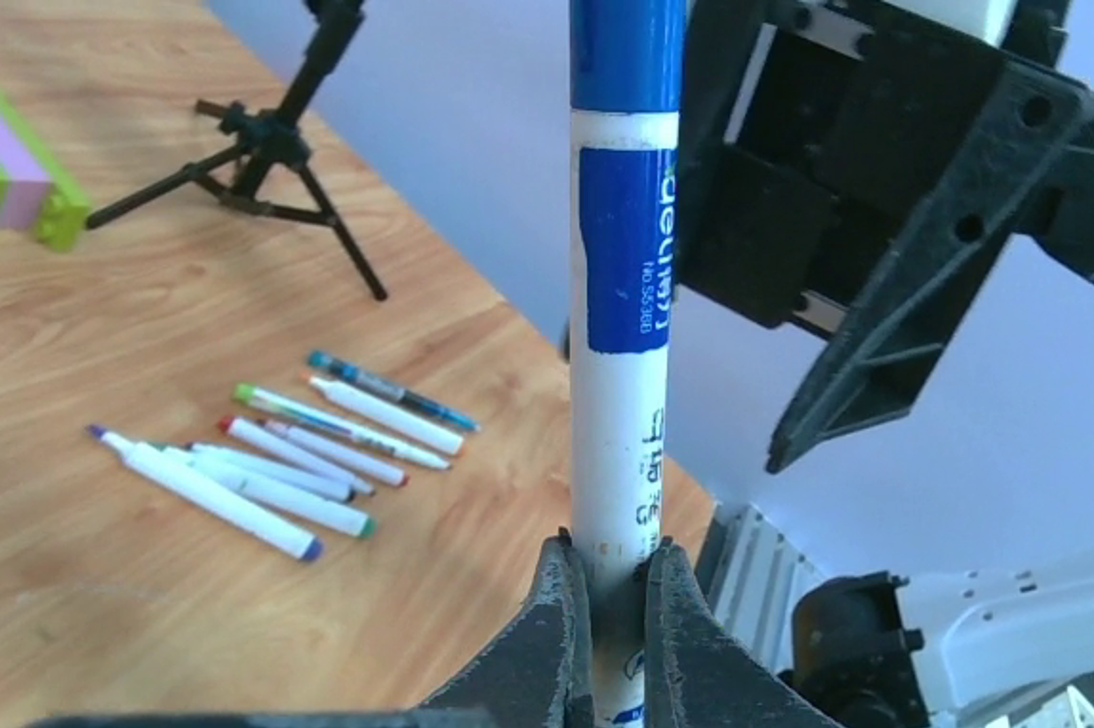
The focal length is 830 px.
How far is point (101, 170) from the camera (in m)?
0.471
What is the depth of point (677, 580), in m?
0.123
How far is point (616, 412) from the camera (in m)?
0.122
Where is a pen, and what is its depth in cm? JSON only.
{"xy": [161, 467], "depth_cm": 36.6}
